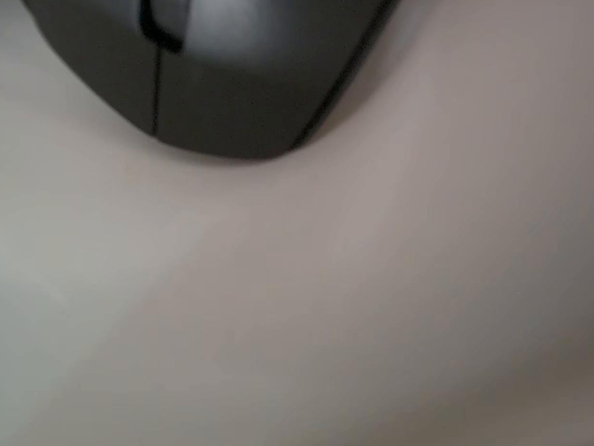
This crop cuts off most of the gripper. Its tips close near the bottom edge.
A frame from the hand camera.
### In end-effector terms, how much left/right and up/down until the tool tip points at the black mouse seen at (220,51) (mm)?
left by 14 millimetres, then up by 91 millimetres

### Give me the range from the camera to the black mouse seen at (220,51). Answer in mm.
59 millimetres

